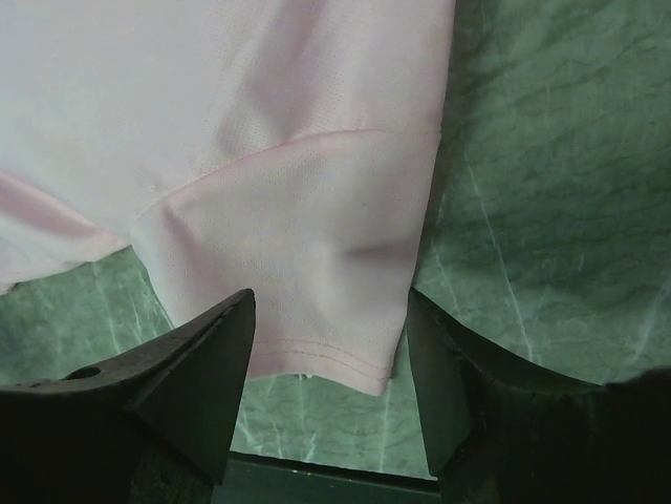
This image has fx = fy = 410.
> In this picture, how far from the camera is pixel 19,137?
231 mm
> In this picture, how far from the camera is pixel 486,331?
169 mm
> In this picture, how far from the camera is pixel 500,91?
130 mm
> In this picture, how far from the camera is pixel 484,330?
169 mm
> In this picture, how far from the camera is pixel 38,54?
202 mm
> In this picture, how far from the camera is pixel 474,202?
148 mm
> Say how far pixel 486,331 is from pixel 500,91.
92 mm
